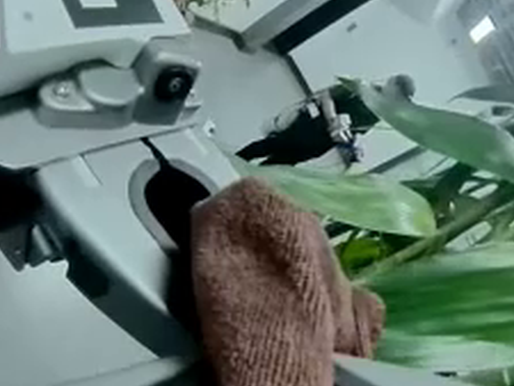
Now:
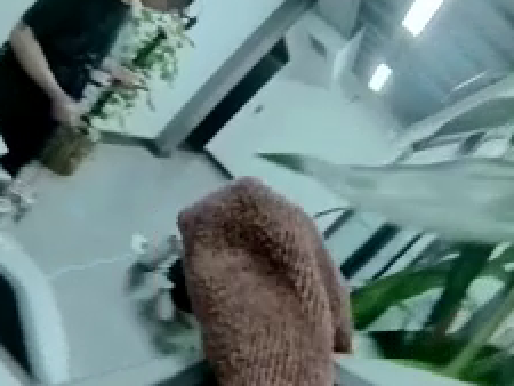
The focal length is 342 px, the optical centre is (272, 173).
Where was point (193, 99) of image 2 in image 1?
[287, 1]
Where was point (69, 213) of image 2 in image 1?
hidden
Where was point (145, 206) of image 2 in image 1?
[219, 95]
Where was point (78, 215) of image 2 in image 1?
hidden
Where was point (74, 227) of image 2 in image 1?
hidden
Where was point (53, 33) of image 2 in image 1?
out of view
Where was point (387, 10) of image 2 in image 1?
out of view
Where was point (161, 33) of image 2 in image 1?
out of view
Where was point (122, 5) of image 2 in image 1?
out of view
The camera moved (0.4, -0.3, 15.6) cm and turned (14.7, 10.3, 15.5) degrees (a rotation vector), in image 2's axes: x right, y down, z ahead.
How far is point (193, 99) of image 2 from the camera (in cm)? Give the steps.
Same point in image 1: (287, 1)
Lens distortion: too large to triangulate
Estimated depth ≈ 454.3 cm
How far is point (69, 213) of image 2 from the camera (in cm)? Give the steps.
Same point in image 1: hidden, so can't triangulate
Estimated depth ≈ 233.5 cm
